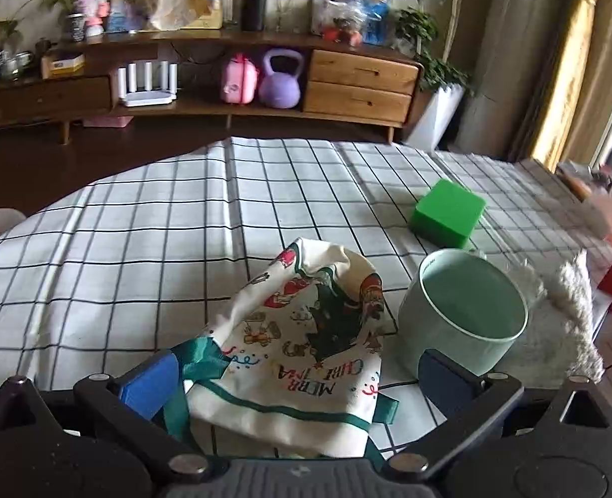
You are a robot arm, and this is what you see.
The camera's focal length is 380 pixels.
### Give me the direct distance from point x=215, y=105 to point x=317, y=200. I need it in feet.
4.1ft.

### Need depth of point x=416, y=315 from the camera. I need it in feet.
0.7ft.

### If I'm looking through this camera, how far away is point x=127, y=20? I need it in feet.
4.3ft.

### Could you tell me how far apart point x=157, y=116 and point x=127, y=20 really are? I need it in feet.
1.7ft.

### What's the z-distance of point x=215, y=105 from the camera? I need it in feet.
4.8ft.

